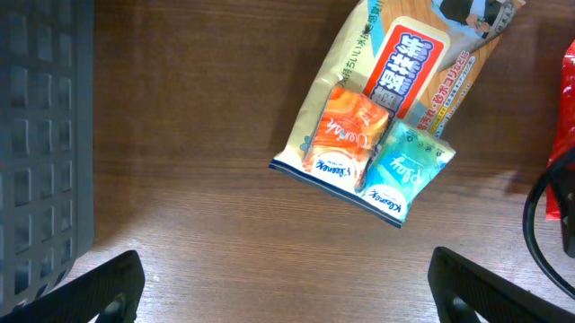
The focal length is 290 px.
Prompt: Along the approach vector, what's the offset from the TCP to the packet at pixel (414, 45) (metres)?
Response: ~0.19 metres

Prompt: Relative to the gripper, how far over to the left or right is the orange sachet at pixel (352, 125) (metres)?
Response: 0.05 metres right

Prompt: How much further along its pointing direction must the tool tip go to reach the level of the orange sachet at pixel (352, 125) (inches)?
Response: ~6 inches

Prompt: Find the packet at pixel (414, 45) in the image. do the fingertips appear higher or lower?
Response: Lower

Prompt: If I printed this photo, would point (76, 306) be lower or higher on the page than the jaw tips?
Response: Lower

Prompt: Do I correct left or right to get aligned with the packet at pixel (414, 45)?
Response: Right

